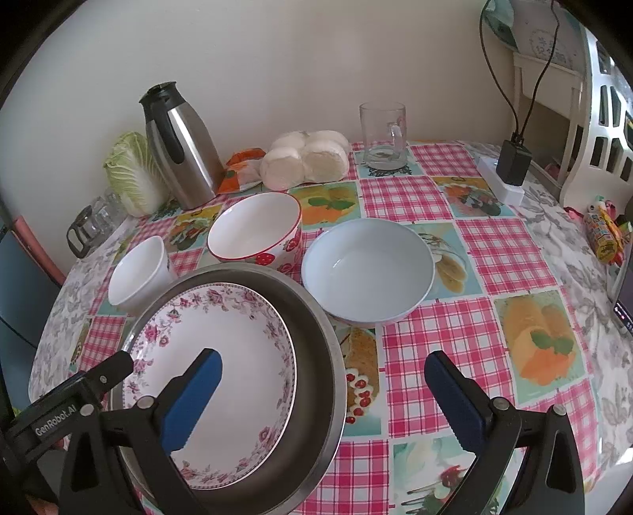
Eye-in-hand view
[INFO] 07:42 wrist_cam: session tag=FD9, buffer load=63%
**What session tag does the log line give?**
The session tag is FD9.

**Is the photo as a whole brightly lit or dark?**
Bright

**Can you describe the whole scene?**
A table with a pink checked, fruit-patterned cover holds several bowls, a floral plate in a metal basin, a steel flask, a glass mug and a leafy cabbage. Black gripper parts reach in from the lower corners. A plain pale wall stands behind the table, with a power adapter and cables on the right.

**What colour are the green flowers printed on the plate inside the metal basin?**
Pink

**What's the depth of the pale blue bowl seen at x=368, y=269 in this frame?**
about 230 millimetres

